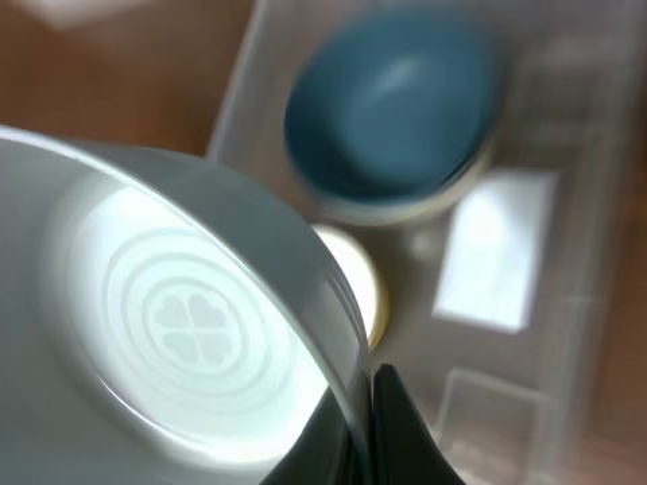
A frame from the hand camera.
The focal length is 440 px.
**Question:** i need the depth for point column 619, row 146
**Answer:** 30.4 cm

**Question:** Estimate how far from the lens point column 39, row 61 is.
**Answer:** 80.2 cm

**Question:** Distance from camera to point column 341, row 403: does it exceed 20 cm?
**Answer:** no

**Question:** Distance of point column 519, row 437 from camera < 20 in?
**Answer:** yes

